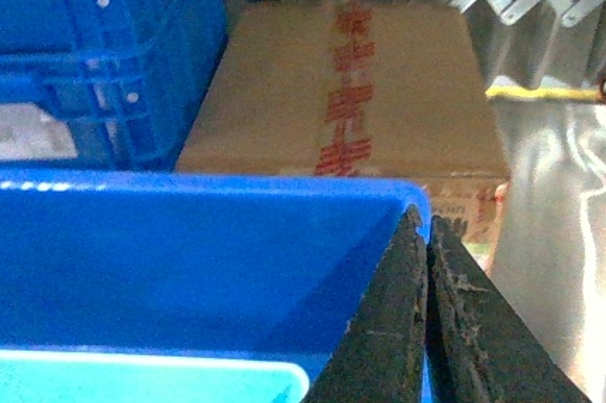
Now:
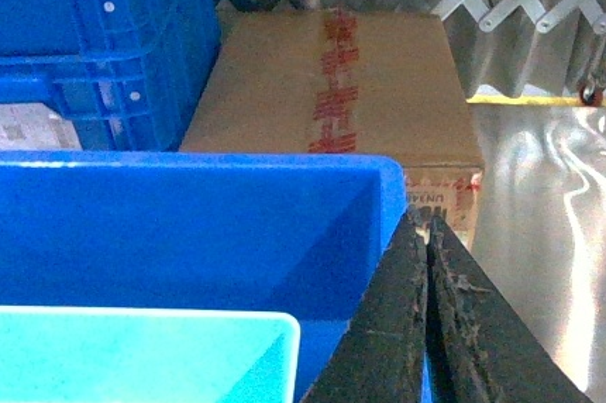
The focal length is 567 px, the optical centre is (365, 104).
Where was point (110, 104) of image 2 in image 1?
[106, 106]
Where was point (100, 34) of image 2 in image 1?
[94, 31]
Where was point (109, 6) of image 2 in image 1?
[103, 0]
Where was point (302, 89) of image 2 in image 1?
[313, 87]
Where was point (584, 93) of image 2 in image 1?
[604, 86]
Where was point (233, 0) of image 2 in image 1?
out of view
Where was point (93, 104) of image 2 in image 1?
[88, 106]
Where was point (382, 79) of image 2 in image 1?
[399, 77]
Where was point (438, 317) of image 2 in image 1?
on the gripper
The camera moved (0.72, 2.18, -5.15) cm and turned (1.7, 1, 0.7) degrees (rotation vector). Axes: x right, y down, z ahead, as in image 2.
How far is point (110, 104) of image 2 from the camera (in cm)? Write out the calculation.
Match in image 1: (106, 106)
Lens distortion: small
Corrected for the turn = (106, 106) rotated by (-1.7, -1, -0.7) degrees = (94, 126)
Shift in y = 126 - 104 = 22 px
Pixels from centre = 126 - 104 = 22 px
Depth = (focal length * move down - pixels from centre * move ahead) / shift = (567 * 2.18 - 22 * (-5.15)) / 22 = (1236.06 - (-113.3)) / 22 = 1349.36 / 22 = 61.3 cm
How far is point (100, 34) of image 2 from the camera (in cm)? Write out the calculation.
Match in image 1: (94, 31)
Lens distortion: small
Corrected for the turn = (94, 31) rotated by (-1.7, -1, -0.7) degrees = (82, 51)
Shift in x = 82 - 100 = -18 px
Pixels from centre = 82 - 365 = -283 px
Depth = (focal length * move right - pixels from centre * move ahead) / shift = (567 * 0.72 - (-283) * (-5.15)) / (-18) = (408.24 - 1457.45) / (-18) = -1049.21 / (-18) = 58.3 cm
